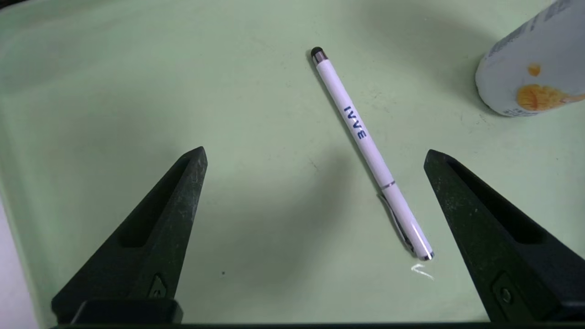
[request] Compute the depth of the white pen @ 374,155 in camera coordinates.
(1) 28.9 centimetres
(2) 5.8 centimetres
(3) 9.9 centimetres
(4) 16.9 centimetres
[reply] (4) 16.9 centimetres
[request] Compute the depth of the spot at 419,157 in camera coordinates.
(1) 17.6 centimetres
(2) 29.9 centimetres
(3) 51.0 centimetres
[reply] (1) 17.6 centimetres
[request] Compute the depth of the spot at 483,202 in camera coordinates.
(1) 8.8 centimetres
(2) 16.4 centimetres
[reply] (1) 8.8 centimetres
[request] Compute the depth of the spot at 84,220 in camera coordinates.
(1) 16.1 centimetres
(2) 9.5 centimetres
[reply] (1) 16.1 centimetres
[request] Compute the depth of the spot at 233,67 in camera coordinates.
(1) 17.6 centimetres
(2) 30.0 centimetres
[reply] (1) 17.6 centimetres
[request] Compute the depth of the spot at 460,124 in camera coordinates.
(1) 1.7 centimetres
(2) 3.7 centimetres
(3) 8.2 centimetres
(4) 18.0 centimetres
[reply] (4) 18.0 centimetres
